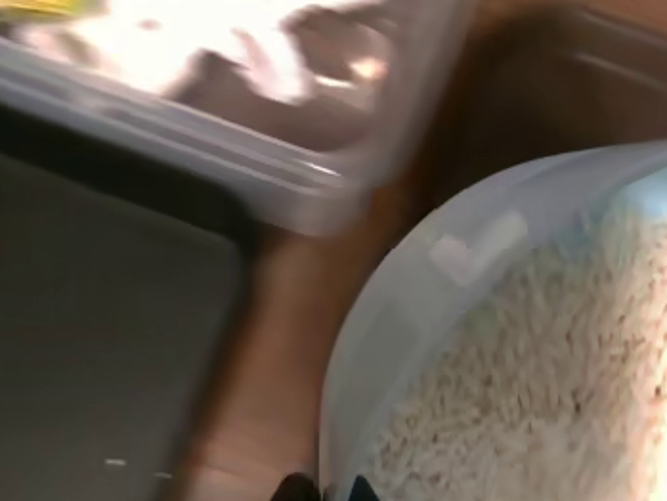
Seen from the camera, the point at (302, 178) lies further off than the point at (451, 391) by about 3.0 inches.
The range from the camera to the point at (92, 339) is 9.9 inches.
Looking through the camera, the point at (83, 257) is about 10.3 inches away.
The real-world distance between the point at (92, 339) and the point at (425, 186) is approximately 6.1 inches.
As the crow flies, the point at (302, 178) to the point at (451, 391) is 3.8 inches.
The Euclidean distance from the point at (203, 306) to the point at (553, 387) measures 6.5 inches.
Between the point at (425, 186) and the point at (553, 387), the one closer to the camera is the point at (553, 387).
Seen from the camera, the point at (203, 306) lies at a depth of 10.1 inches.
